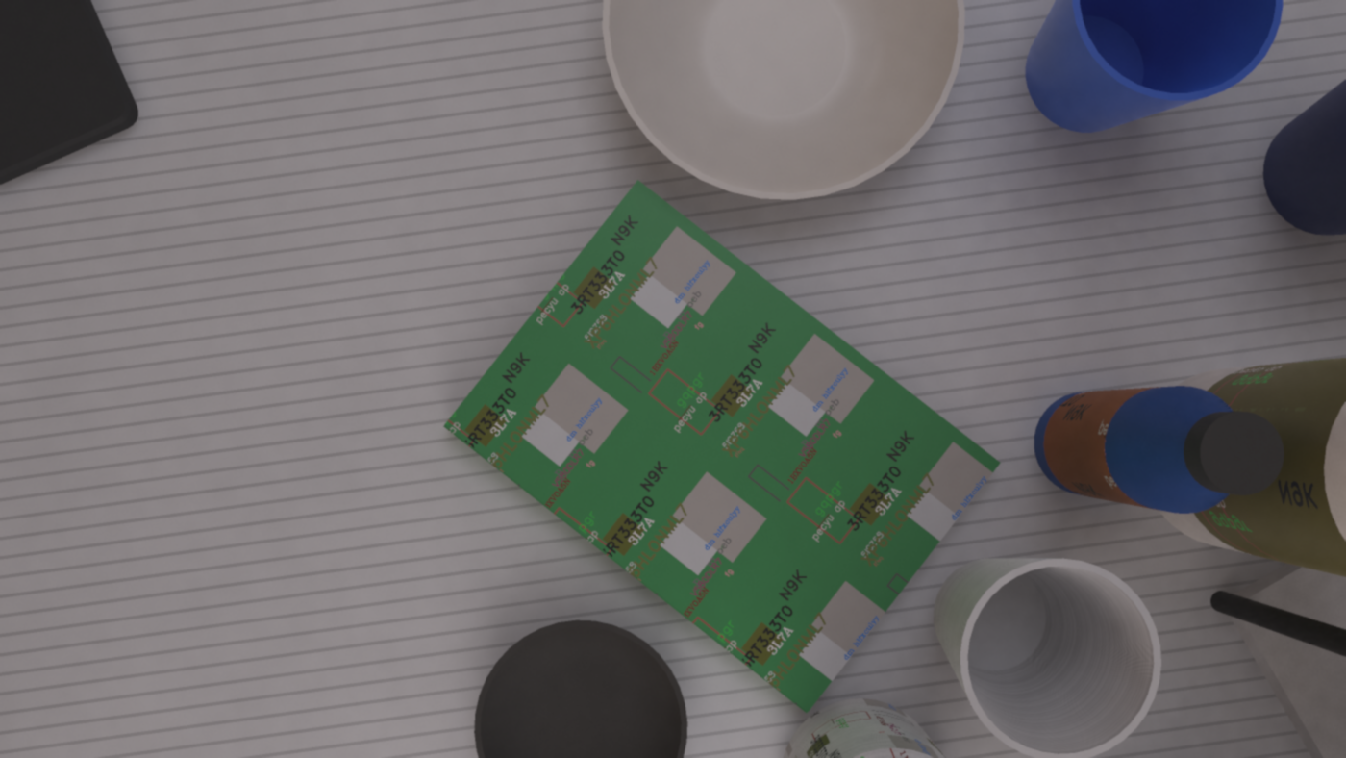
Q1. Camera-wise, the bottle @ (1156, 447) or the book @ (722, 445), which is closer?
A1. The bottle

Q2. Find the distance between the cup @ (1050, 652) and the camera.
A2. 53 cm

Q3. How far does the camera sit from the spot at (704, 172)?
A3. 52 cm

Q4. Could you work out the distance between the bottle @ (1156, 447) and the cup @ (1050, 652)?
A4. 15 cm

